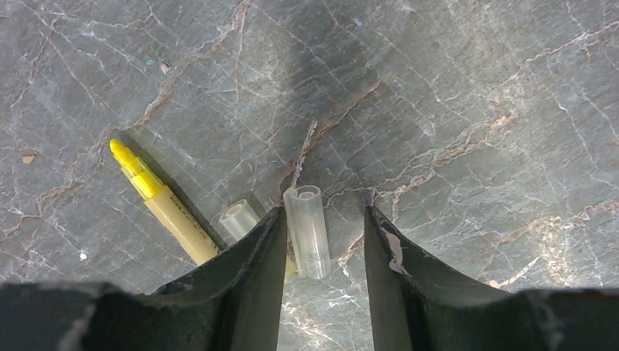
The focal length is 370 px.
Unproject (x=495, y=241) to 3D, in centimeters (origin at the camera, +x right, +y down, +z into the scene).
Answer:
(7.6, 2.7, 14.8)

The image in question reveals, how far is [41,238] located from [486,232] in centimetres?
19.8

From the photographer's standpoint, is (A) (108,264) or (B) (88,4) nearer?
(B) (88,4)

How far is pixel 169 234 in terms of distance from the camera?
0.548 feet

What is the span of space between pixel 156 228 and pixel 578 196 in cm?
17.2

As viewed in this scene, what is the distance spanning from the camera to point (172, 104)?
0.454ft

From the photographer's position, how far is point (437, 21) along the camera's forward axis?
0.373 ft

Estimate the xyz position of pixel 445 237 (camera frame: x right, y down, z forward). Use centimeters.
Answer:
(5.6, 2.5, 15.0)

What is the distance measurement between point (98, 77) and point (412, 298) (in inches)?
5.20

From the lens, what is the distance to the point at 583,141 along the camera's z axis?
4.91 inches

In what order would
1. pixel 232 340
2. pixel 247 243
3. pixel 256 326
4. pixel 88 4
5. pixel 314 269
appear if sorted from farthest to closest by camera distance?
1. pixel 314 269
2. pixel 88 4
3. pixel 247 243
4. pixel 256 326
5. pixel 232 340

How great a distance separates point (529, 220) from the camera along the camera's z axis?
5.58 inches

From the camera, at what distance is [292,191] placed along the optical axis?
5.85 inches

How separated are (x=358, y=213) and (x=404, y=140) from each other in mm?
36

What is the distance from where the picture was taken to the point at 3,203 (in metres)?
0.17

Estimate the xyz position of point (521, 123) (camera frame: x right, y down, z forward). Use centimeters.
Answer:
(7.4, -1.8, 12.5)

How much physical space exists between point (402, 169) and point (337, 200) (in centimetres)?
2.9

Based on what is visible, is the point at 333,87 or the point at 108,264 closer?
the point at 333,87

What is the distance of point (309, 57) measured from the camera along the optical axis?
0.12 metres

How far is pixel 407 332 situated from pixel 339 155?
0.270 feet

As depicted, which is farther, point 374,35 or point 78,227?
point 78,227

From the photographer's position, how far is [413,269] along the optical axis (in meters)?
0.08

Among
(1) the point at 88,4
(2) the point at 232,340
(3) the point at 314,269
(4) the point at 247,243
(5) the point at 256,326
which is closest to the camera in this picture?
(2) the point at 232,340
